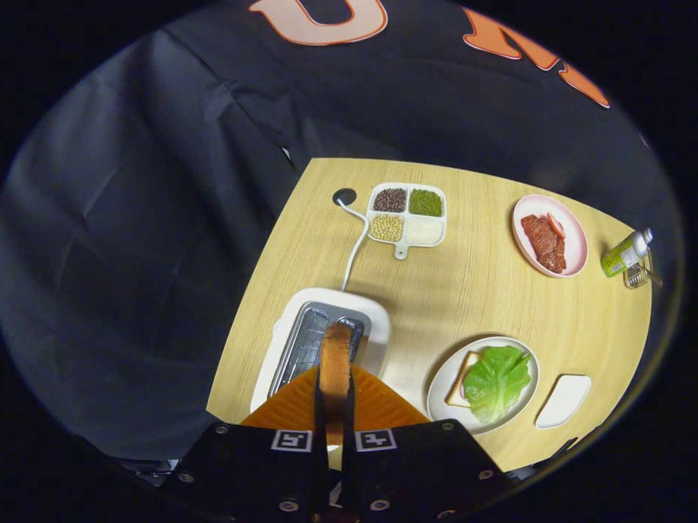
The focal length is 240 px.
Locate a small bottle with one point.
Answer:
[626, 253]

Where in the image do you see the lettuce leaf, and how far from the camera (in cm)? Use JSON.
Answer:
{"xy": [496, 380], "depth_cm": 28.6}

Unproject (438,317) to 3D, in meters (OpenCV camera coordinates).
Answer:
(0.157, 0.111, 0.386)

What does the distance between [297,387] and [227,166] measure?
2.800 ft

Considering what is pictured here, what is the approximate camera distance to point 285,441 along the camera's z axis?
0.056 meters

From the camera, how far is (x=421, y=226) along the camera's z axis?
0.460 m

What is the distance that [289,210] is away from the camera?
1.951ft

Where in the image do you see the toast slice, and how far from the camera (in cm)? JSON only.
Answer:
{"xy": [337, 364], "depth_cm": 11.3}

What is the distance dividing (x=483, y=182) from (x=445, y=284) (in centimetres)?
33.0

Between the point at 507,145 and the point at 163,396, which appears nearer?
the point at 507,145

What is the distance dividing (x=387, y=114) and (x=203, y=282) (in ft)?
2.900

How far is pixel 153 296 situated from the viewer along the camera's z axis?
555 millimetres

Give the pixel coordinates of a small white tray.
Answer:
(563, 402)

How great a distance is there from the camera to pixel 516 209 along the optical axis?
414 mm

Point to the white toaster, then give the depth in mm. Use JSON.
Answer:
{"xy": [373, 312], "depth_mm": 251}

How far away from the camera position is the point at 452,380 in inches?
12.56

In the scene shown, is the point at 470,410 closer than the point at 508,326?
Yes

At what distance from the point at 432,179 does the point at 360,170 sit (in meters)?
0.194

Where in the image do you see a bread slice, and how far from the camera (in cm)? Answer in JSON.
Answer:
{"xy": [460, 377], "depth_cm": 31.5}

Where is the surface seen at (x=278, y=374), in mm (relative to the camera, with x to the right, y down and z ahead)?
(-80, 149, 237)

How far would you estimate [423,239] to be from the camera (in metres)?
0.449

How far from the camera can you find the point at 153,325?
21.73 inches

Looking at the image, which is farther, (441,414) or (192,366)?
(192,366)
